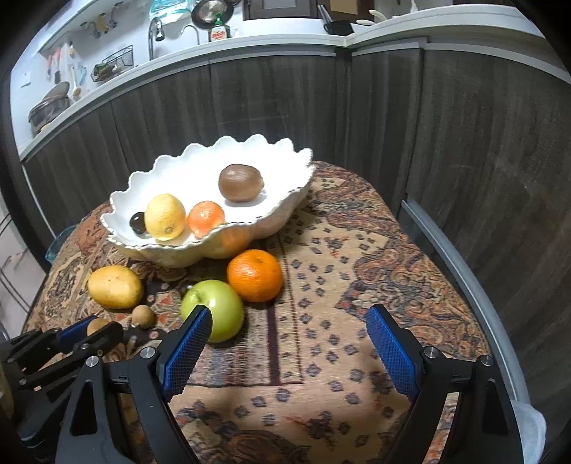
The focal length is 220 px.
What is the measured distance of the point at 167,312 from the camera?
18.1cm

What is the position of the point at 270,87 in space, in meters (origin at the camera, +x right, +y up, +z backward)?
(-0.060, 0.497, -0.562)

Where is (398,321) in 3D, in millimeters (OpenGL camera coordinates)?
(91, -63, -161)

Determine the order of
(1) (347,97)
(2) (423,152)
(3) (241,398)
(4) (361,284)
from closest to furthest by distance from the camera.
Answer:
(3) (241,398), (4) (361,284), (2) (423,152), (1) (347,97)

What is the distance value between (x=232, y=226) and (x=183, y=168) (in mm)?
264

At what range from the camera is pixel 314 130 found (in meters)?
0.68

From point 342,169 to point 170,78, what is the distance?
632mm

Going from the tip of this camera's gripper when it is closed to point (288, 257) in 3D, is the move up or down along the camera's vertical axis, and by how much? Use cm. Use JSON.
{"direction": "up", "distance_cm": 2.4}

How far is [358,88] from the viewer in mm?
505

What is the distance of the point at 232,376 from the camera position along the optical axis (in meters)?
0.14

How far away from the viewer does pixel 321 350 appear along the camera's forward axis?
0.496 feet

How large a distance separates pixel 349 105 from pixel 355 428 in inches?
31.33

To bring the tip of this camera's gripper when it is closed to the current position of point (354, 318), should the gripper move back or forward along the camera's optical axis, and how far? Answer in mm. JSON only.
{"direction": "forward", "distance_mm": 40}

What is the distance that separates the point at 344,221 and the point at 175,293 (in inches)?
8.31

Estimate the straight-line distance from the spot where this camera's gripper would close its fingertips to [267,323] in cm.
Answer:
5.4

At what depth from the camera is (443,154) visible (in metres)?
0.27

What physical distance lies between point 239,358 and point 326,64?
0.77 metres

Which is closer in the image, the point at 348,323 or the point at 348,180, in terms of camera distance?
the point at 348,323

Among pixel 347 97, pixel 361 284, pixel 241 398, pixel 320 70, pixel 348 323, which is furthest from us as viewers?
pixel 347 97

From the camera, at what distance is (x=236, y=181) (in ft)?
0.89

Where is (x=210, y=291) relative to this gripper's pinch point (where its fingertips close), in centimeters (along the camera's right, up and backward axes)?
(-5.8, 0.4, -1.8)

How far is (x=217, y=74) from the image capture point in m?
0.50

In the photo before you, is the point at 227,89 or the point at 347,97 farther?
the point at 347,97

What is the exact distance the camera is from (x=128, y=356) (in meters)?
0.14

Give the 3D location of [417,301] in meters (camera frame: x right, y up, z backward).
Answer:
(0.116, -0.051, -0.173)

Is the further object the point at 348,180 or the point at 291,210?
the point at 348,180

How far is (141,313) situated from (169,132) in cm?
69.7
